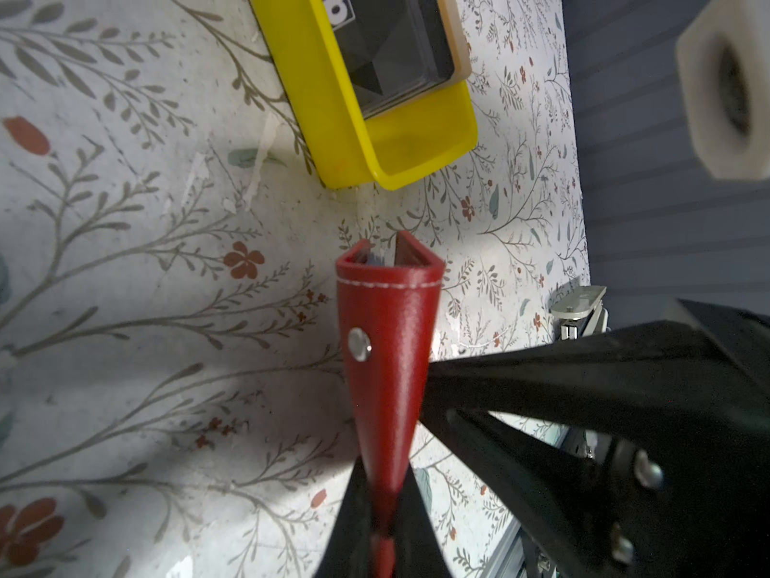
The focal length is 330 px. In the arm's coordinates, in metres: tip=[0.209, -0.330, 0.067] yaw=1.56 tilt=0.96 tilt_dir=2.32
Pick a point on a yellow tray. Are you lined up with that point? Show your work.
Yellow tray: at (318, 100)
Where the gripper would land if lowered straight down: (281, 438)
Offset right in the picture: about -0.005 m, after correcting for the viewing angle (in raw pixels, the point is right of the landing spot)
Offset up in the picture: about 0.121 m
Picture right, in the arm's axes = (cos(yaw), sin(yaw)) = (cos(1.56), sin(1.56)) = (0.011, 1.000)
Picture up, in the arm's axes = (-sin(yaw), cos(yaw)) = (-1.000, 0.011)
Move = offset right * picture right + offset up * picture up = -0.005 * (0.011, 1.000) + 0.121 * (-1.000, 0.011) = (-0.121, -0.004) m
Target = tip + move = (0.209, -0.330) + (-0.121, -0.004) = (0.088, -0.334) m
Length of the move = sqrt((-0.121)^2 + (-0.004)^2) = 0.121 m
Lined up (within 0.02 m)? 0.121 >= 0.02, so no
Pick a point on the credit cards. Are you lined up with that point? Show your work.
Credit cards: at (401, 49)
Where the gripper would land if lowered straight down: (281, 438)
Offset right in the picture: about 0.017 m
Offset up in the picture: about 0.142 m
Picture right, in the arm's axes = (cos(yaw), sin(yaw)) = (cos(1.56), sin(1.56)) = (0.011, 1.000)
Picture up, in the arm's axes = (-sin(yaw), cos(yaw)) = (-1.000, 0.011)
Move = offset right * picture right + offset up * picture up = 0.017 * (0.011, 1.000) + 0.142 * (-1.000, 0.011) = (-0.142, 0.019) m
Target = tip + move = (0.209, -0.330) + (-0.142, 0.019) = (0.067, -0.311) m
Length of the move = sqrt((-0.142)^2 + 0.019^2) = 0.143 m
Lined up (within 0.02 m)? 0.143 >= 0.02, so no
